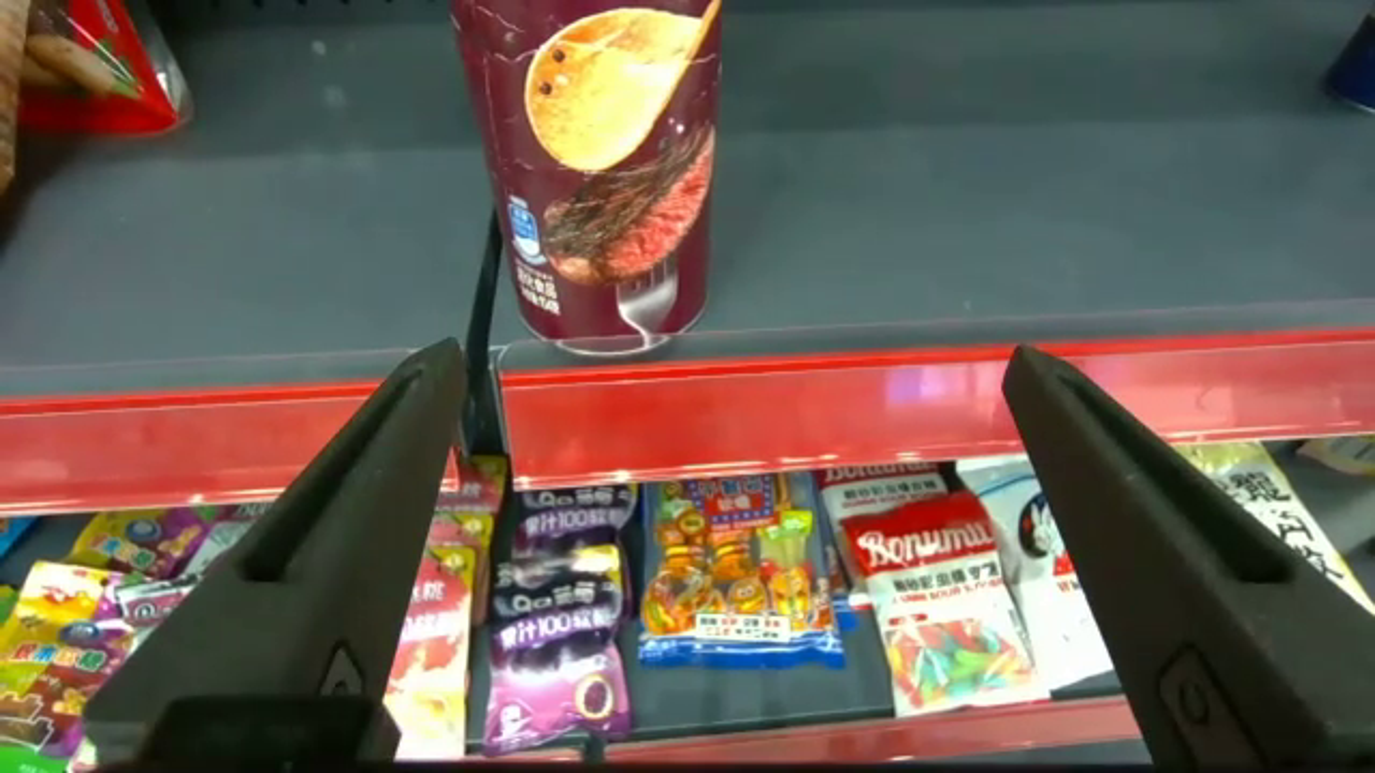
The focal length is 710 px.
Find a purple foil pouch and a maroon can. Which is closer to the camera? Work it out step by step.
Purple foil pouch: pixel (561, 694), depth ≈ 52.1 cm
Maroon can: pixel (594, 71), depth ≈ 15.3 cm
Comparison: 15.3 < 52.1
Closer to the camera: maroon can
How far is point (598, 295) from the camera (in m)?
0.194
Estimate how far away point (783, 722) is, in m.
0.529
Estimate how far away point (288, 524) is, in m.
0.083
